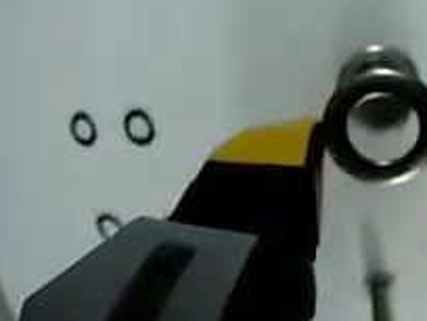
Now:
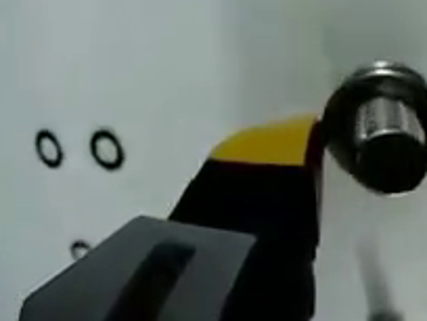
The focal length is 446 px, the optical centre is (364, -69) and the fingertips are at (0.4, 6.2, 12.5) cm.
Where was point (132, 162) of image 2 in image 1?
[161, 138]
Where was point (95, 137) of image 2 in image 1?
[128, 116]
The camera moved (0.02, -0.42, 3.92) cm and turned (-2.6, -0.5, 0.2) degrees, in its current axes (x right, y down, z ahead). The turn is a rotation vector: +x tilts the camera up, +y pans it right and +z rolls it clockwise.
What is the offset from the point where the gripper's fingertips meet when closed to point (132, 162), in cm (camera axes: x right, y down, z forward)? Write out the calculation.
Match in image 1: (161, 138)
Lens distortion: too large to triangulate
Depth ~ 14.8 cm
Right of the camera ~ -9.6 cm
Down from the camera ~ 9.5 cm
From the fingertips = (right, down, depth) - fingertips = (-9.6, 9.5, 14.8) - (0.4, 6.2, 12.5) = (-10.0, 3.3, 2.3) cm
Between the fingers? no
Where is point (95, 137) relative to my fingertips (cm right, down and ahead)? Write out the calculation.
Match in image 1: (128, 116)
Lens distortion: too large to triangulate
Depth ~ 15.0 cm
Right of the camera ~ -11.5 cm
Down from the camera ~ 8.8 cm
From the fingertips = (right, down, depth) - fingertips = (-11.5, 8.8, 15.0) - (0.4, 6.2, 12.5) = (-11.9, 2.6, 2.5) cm
Between the fingers? no
